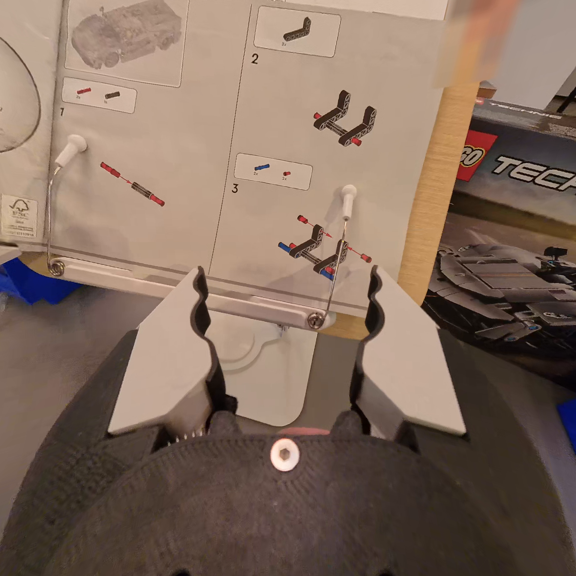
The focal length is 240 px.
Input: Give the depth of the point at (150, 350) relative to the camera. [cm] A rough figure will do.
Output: 8 cm
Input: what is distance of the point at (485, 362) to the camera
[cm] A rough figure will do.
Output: 35 cm
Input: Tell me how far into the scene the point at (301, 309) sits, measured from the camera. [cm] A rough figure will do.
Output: 17 cm
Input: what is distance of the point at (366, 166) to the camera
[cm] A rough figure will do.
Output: 16 cm
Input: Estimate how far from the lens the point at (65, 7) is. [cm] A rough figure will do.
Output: 17 cm
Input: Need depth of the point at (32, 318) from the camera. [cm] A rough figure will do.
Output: 34 cm
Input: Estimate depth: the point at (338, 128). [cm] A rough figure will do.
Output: 16 cm
